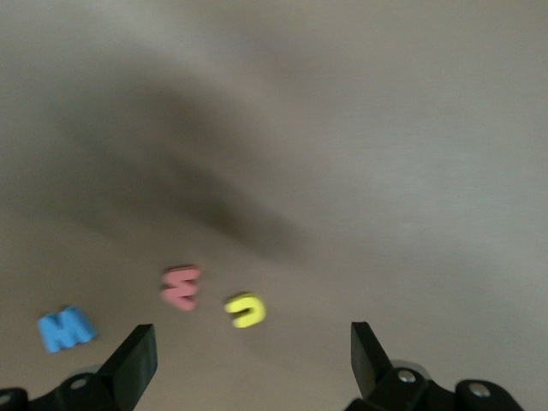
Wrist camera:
1. State how much farther from the camera pixel [122, 206] is than pixel [145, 337]. I need it in centimeters. Reply in plain English.
Looks like 11.5 centimetres.
2. What distance is the desk at [291, 351] from the camera at? I need it in centimeters. Reply in plain English.
Somewhere near 27.1 centimetres.
3. Estimate the camera's range to pixel [403, 340]. I need it in centimeters. Reply in plain English.
26.6 centimetres from the camera.
4. What is the true 3D distance from pixel [122, 206] to the desk at [291, 351]? I need it in centimeters. Reply in plain English.
It comes to 17.7 centimetres.
5. Camera-to-pixel [289, 256] range? I need it in centimeters. Reply in plain English.
It's roughly 25.5 centimetres from the lens.
6. Which is the more distant of pixel [455, 170] and pixel [359, 360]? Reply in plain English.
The more distant is pixel [455, 170].
7. What's the depth to pixel [186, 224]? I need it in centimeters. Reply in plain English.
It's 25.3 centimetres away.
